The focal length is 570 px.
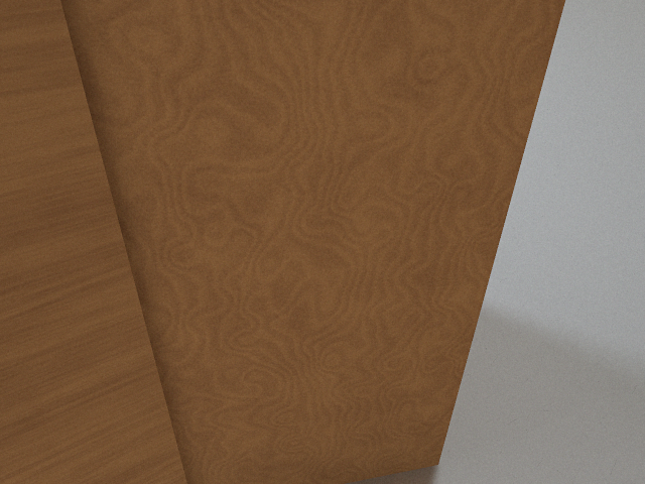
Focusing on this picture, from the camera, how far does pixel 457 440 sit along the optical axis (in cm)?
64.9

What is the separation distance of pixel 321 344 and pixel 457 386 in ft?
0.527

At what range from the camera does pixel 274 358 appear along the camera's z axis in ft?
1.494

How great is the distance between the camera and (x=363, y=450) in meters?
0.572

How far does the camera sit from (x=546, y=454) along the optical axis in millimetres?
637

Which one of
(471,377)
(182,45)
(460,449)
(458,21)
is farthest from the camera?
(471,377)

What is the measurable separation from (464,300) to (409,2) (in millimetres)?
248

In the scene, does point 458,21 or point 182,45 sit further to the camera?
point 458,21

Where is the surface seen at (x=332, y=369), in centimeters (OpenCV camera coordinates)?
(0.8, 10.8, 48.0)

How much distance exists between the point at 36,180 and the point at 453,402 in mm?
421

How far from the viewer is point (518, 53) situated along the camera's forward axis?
0.331 meters

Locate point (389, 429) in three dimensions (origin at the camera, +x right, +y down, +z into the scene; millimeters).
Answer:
(66, 185, 558)

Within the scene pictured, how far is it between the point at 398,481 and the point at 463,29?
0.479 metres

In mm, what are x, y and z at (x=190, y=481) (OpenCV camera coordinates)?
(-125, 228, 542)

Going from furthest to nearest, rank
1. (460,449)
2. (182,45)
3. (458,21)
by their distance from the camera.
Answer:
(460,449)
(458,21)
(182,45)

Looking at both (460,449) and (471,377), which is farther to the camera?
(471,377)

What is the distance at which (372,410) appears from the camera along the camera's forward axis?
1.744 ft

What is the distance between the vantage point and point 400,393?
524 millimetres

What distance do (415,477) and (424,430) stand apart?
0.077 meters

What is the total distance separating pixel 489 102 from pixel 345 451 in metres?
0.377

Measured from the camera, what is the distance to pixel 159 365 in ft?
1.420

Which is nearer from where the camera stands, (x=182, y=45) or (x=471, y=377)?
(x=182, y=45)

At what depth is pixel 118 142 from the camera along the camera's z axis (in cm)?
31.5
